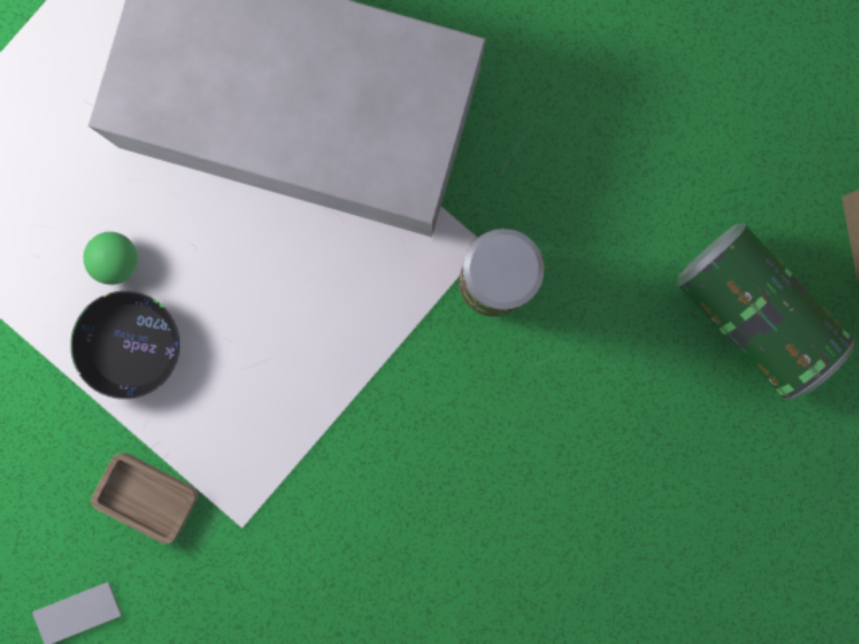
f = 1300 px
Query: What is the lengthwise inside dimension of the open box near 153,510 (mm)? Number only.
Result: 60
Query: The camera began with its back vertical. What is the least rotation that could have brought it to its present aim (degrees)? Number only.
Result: 88
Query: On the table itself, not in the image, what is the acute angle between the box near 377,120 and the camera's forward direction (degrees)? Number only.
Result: 75
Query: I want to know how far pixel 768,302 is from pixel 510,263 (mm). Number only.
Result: 200
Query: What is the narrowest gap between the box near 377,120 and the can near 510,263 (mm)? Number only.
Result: 31
